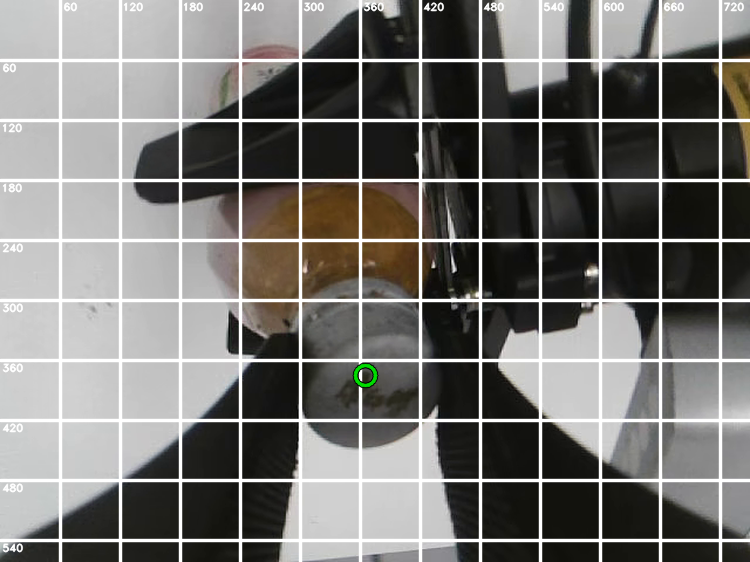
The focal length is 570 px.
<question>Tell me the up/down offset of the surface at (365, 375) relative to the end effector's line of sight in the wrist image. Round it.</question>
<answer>Up by 1 centimeter.</answer>
